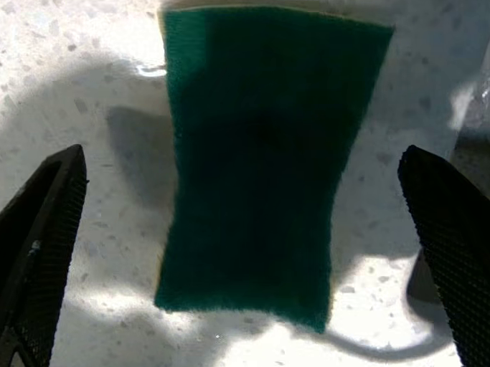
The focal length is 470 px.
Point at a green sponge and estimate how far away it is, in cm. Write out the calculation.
Location: (258, 163)
Endpoints: (238, 309), (280, 7)
Span in pixels = √((280 − 238)² + (309 − 7)²) = 305 px
True span ≈ 9.2 cm
Distance = focal length × true span ÷ span in pixels = 470 × 9.2 ÷ 305 = 14.2 cm
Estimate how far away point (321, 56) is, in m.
0.121
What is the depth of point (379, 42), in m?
0.122
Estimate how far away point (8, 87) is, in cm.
14.5
